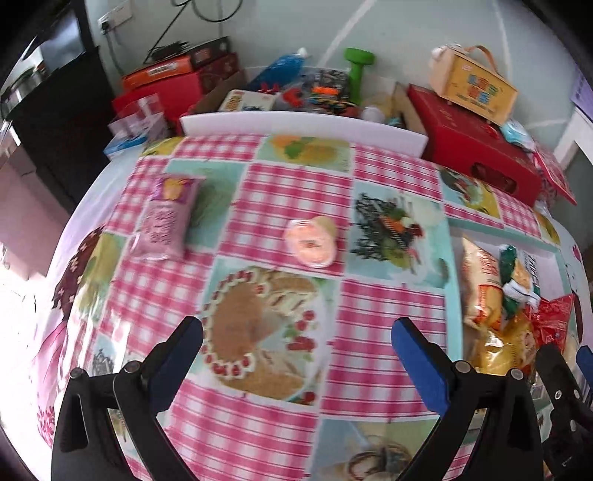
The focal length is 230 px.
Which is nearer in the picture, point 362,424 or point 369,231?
point 362,424

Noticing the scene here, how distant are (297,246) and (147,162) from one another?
0.874ft

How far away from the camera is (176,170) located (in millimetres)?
260

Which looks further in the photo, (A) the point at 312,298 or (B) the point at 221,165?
(B) the point at 221,165

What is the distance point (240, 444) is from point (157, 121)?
1.920ft

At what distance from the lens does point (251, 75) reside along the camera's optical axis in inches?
18.54

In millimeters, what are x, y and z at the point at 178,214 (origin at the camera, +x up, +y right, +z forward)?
(41, -117, 205)

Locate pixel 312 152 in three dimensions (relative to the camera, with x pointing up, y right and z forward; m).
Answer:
(0.131, 0.022, 0.270)

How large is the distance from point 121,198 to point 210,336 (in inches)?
9.68

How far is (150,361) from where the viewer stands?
0.065 meters

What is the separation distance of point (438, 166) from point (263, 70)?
50.2 cm

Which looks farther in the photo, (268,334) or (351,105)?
(351,105)

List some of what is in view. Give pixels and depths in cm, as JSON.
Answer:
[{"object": "small jelly cup", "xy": [311, 241], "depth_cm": 19.5}, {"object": "pink snack packet", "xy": [165, 218], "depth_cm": 20.0}, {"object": "checked tablecloth", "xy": [282, 192], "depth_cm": 24.6}, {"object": "tray", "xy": [453, 296], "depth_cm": 17.3}]

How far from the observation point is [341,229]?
231mm

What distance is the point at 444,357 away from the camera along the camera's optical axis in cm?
6.8

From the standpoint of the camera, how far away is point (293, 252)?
0.219 meters

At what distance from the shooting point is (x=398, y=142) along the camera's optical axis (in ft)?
0.936

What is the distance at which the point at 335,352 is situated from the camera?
0.575 feet
